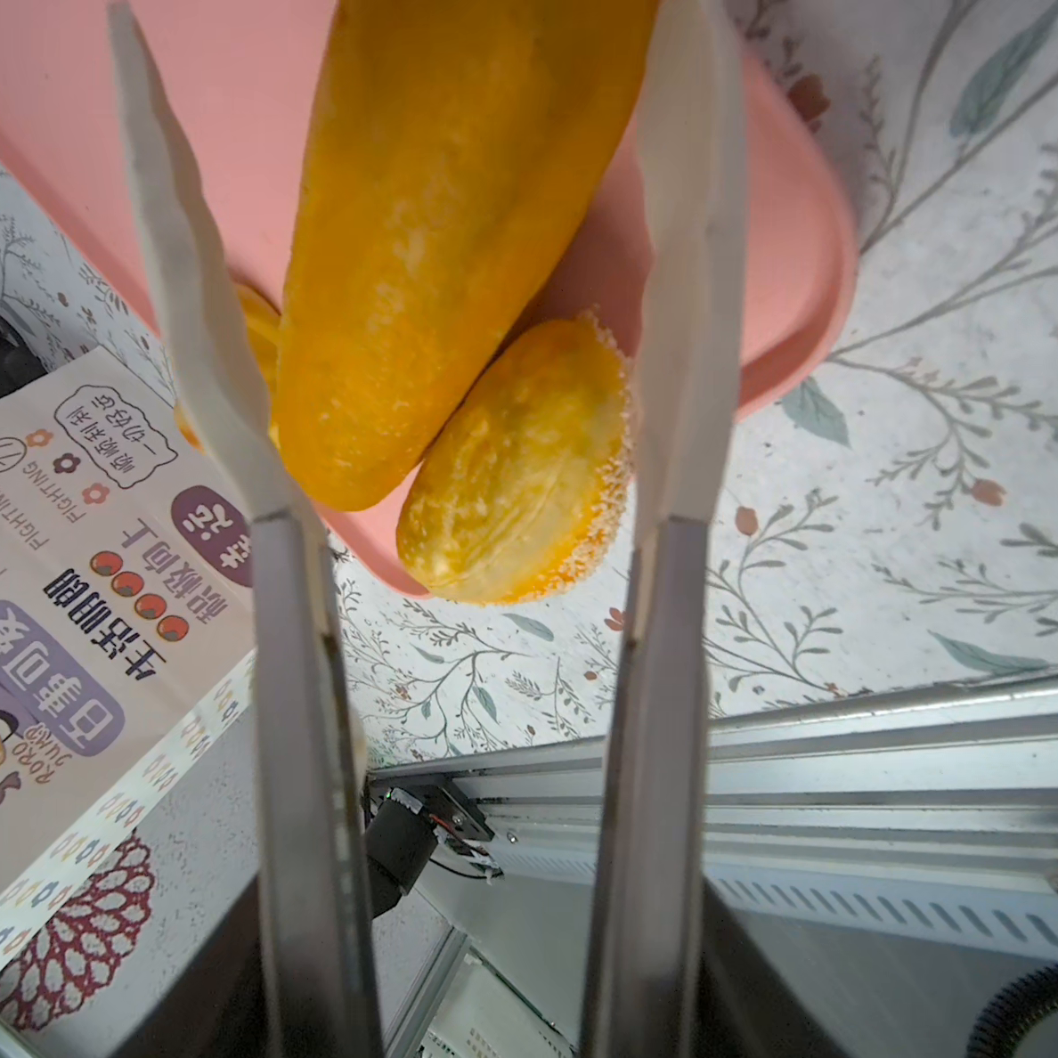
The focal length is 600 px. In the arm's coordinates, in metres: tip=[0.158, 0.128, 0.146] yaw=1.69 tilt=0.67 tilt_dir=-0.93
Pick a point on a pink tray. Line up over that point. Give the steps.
Pink tray: at (15, 61)
Going straight down, the gripper lands at: (741, 412)
Gap right in the picture ≈ -0.331 m
Gap up in the picture ≈ 0.051 m
Picture right, in the arm's axes = (cos(yaw), sin(yaw)) = (cos(1.69), sin(1.69)) = (-0.119, 0.993)
Picture up, in the arm's axes = (-sin(yaw), cos(yaw)) = (-0.993, -0.119)
Move = gap right × picture right + gap up × picture up = -0.331 × (-0.119, 0.993) + 0.051 × (-0.993, -0.119) = (-0.011, -0.335) m
Goal = tip + move = (0.158, 0.128) + (-0.011, -0.335) = (0.147, -0.207) m
Distance to move = √((-0.011)² + (-0.335)²) = 0.335 m
Lined up already (within 0.02 m)? 0.335 ≥ 0.02, so no
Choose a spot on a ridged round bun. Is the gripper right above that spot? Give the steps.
Ridged round bun: at (514, 509)
Going straight down, the gripper lands at: (741, 412)
Gap right in the picture ≈ -0.040 m
Gap up in the picture ≈ -0.010 m
Picture right, in the arm's axes = (cos(yaw), sin(yaw)) = (cos(1.69), sin(1.69)) = (-0.119, 0.993)
Picture up, in the arm's axes = (-sin(yaw), cos(yaw)) = (-0.993, -0.119)
Move = gap right × picture right + gap up × picture up = -0.040 × (-0.119, 0.993) + (-0.010) × (-0.993, -0.119) = (0.015, -0.039) m
Goal = tip + move = (0.158, 0.128) + (0.015, -0.039) = (0.173, 0.089) m
Distance to move = √(0.015² + (-0.039)²) = 0.042 m
Lined up (within 0.02 m)? 0.042 ≥ 0.02, so no
